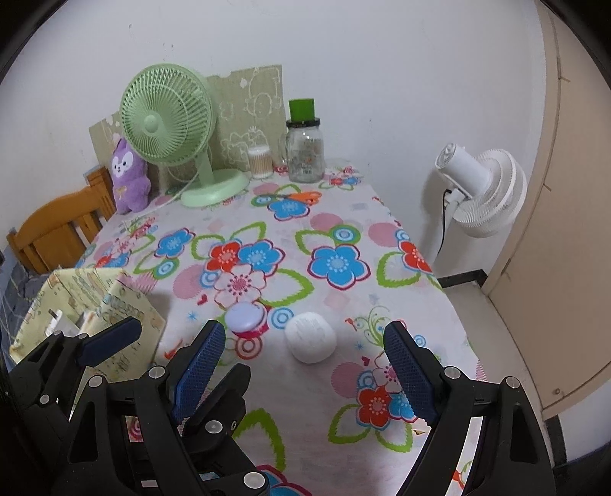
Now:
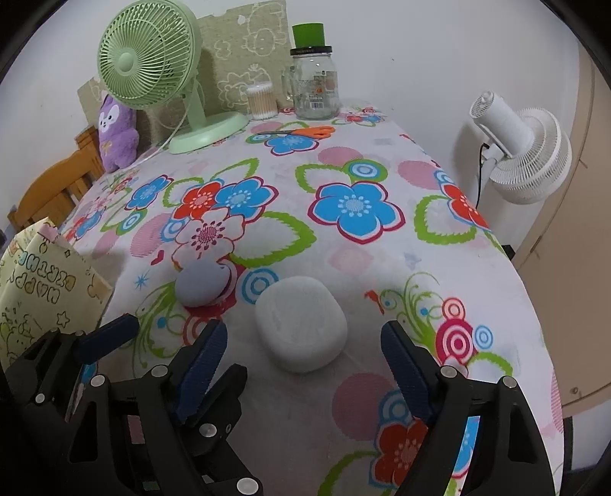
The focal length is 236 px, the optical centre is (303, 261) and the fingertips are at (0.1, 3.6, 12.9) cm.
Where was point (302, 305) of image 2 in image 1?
[312, 327]
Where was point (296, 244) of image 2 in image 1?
[302, 292]
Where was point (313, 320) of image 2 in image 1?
[319, 335]
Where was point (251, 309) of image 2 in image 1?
[281, 332]
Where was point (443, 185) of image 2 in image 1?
[400, 242]
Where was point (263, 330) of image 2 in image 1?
[291, 342]
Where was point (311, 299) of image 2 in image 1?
[316, 324]
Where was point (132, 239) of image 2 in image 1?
[173, 284]
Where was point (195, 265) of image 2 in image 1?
[238, 306]
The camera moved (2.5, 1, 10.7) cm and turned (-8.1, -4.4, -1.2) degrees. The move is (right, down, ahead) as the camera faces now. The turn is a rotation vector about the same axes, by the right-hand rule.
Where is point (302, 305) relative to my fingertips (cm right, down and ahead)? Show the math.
In image 1: (312, 327)
Lens distortion: small
Without the rotation = (312, 327) rotated by (8.1, 4.4, 1.2) degrees = (329, 293)
Parallax in x = 329 - 302 = 27 px
Pixels from centre = 329 - 303 = 26 px
Depth = (focal length * move right - pixels from centre * move ahead) / parallax = (236 * 2.5 - 26 * 10.7) / 27 = (590 - 278.2) / 27 = 311.8 / 27 = 11.5 cm
Right of the camera = (x - centre x) * depth / focal length = (302 - 303) * 11.5 / 236 = 0.0 cm
Down from the camera = (y - centre y) * depth / focal length = (305 - 261) * 11.5 / 236 = 2.1 cm
From the fingertips = (right, down, depth) - fingertips = (0.0, 2.1, 11.5) - (0.1, 3.6, 12.9) = (-0.1, -1.5, -1.4) cm
Would the fingertips close on that exact spot? maybe
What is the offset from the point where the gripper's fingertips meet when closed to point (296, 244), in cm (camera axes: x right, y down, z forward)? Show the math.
In image 1: (302, 292)
Lens distortion: small
Without the rotation = (302, 292) rotated by (8.1, 4.4, 1.2) degrees = (320, 259)
Parallax in x = 320 - 296 = 24 px
Pixels from centre = 320 - 303 = 17 px
Depth = (focal length * move right - pixels from centre * move ahead) / parallax = (236 * 2.5 - 17 * 10.7) / 24 = (590 - 181.9) / 24 = 408.1 / 24 = 17.0 cm
Right of the camera = (x - centre x) * depth / focal length = (296 - 303) * 17.0 / 236 = -0.5 cm
Down from the camera = (y - centre y) * depth / focal length = (244 - 261) * 17.0 / 236 = -1.2 cm
From the fingertips = (right, down, depth) - fingertips = (-0.5, -1.2, 17.0) - (0.1, 3.6, 12.9) = (-0.6, -4.8, 4.1) cm
Would the fingertips close on that exact spot? no
